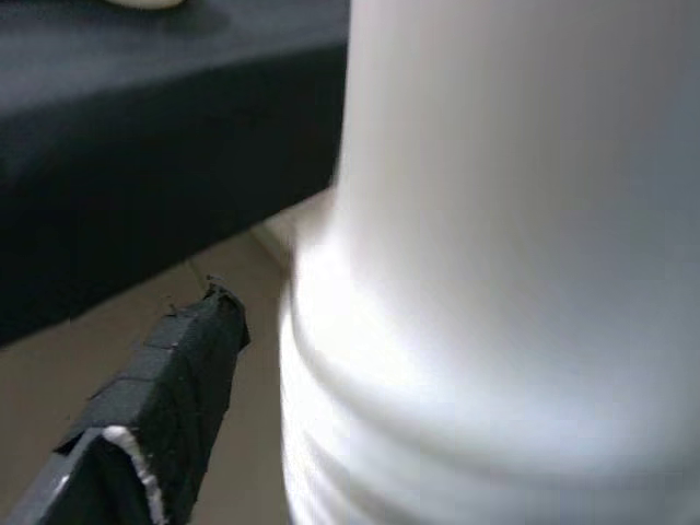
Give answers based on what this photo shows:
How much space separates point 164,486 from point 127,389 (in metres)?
0.015

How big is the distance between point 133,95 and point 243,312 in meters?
0.105

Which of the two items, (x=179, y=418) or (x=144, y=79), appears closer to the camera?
(x=179, y=418)

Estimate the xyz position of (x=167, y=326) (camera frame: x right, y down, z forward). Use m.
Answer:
(-0.034, 0.012, 0.080)

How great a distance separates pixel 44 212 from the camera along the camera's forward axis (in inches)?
6.04

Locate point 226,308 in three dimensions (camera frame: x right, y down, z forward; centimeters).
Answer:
(-2.7, 1.0, 9.4)

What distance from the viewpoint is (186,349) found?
7.4 centimetres

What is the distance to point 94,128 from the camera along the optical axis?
15.5 cm

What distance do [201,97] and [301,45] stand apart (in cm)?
5.7

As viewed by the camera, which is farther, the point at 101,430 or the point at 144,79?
the point at 144,79

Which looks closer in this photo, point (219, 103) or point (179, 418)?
point (179, 418)

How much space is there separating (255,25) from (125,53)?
0.062 metres

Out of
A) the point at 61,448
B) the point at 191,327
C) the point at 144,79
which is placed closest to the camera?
the point at 61,448

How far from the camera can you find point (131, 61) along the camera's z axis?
0.535 ft

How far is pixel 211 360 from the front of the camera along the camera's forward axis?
0.083 metres

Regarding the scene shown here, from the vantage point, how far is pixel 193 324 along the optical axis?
0.080m

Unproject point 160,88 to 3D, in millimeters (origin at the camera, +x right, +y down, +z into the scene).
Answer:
(-74, -66, 169)

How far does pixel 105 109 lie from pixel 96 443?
13.7 centimetres

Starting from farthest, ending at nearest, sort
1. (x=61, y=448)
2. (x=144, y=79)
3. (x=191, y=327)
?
1. (x=144, y=79)
2. (x=191, y=327)
3. (x=61, y=448)

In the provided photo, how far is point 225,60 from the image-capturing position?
18.4 centimetres

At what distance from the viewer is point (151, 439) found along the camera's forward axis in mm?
62

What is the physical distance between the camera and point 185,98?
0.176 meters
